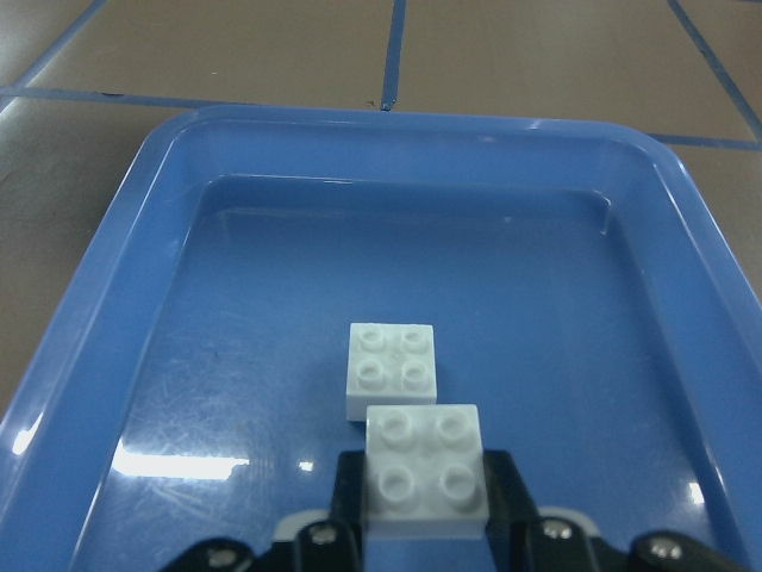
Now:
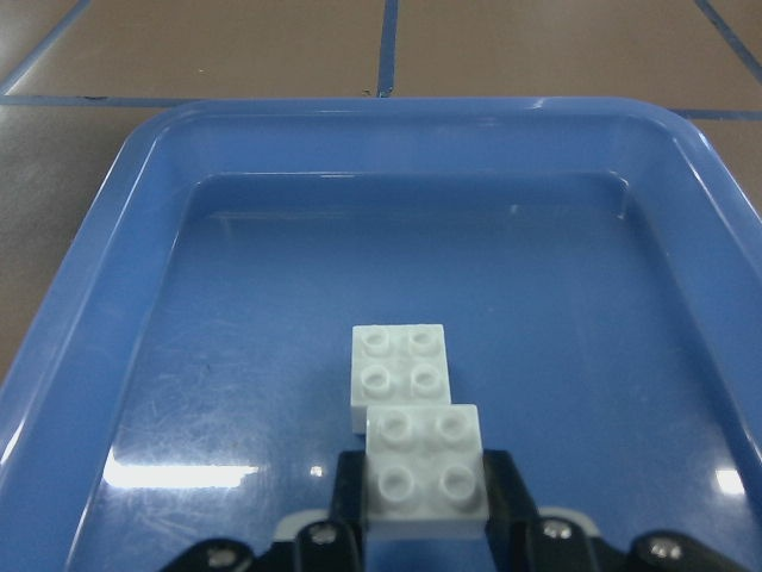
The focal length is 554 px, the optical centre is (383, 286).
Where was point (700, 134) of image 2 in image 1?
[679, 161]
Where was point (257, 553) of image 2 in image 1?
on the gripper
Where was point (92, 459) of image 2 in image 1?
[106, 437]
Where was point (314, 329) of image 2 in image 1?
[315, 324]
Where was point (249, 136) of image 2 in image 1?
[260, 141]
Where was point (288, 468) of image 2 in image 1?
[287, 449]
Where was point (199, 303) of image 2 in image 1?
[208, 295]
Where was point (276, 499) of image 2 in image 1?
[275, 476]
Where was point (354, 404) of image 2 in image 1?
[349, 394]
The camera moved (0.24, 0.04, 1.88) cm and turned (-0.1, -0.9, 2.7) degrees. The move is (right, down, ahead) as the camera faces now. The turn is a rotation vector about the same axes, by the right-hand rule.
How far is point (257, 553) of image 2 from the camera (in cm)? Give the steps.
Match in image 1: it moves with the camera, so can't triangulate
Depth ~ 16.5 cm
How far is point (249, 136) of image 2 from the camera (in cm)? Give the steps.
Match in image 1: (260, 141)
Lens distortion: small
Without the rotation = (260, 141) rotated by (0.1, 0.9, -2.7) degrees = (262, 146)
Shift in x = 262 - 249 = 13 px
Pixels from centre = 262 - 383 = -121 px
Depth = (focal length * move right - pixels from centre * move ahead) / shift = (554 * 0.24 - (-121) * 1.88) / 13 = (132.96 - (-227.48)) / 13 = 360.44 / 13 = 27.7 cm
